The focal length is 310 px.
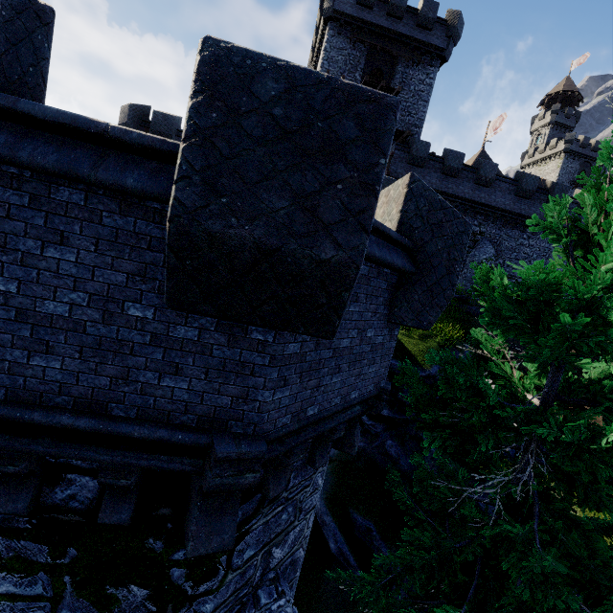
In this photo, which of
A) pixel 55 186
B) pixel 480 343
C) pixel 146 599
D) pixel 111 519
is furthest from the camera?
pixel 480 343

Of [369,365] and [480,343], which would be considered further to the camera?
[480,343]

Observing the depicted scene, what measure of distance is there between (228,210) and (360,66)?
30.2 m

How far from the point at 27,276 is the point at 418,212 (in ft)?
15.5

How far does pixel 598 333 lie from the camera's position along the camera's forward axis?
3.86 m

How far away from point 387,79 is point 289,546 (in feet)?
106

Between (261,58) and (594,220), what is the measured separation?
5.48 m

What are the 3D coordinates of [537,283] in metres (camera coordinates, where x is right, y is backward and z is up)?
(3.10, -4.10, 0.31)

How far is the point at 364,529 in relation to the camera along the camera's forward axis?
442 inches

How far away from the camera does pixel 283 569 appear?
17.7 ft

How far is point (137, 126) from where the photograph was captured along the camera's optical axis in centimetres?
1939

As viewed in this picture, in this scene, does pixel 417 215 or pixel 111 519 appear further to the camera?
pixel 417 215

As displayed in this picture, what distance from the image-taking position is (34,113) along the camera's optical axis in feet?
7.77

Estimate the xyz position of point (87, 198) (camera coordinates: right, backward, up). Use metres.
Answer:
(-1.83, -2.56, 0.90)

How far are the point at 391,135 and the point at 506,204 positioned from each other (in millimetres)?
29781

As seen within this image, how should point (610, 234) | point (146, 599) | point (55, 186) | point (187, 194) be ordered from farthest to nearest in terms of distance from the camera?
point (610, 234) → point (146, 599) → point (55, 186) → point (187, 194)

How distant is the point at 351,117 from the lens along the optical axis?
6.74 feet

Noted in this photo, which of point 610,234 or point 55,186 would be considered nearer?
point 55,186

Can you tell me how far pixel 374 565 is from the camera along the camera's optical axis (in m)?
4.70

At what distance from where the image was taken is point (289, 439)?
3812 millimetres

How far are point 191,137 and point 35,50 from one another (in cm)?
209

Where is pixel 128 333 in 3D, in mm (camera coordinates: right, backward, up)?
(-1602, -2764, -246)

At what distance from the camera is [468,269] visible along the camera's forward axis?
86.4ft
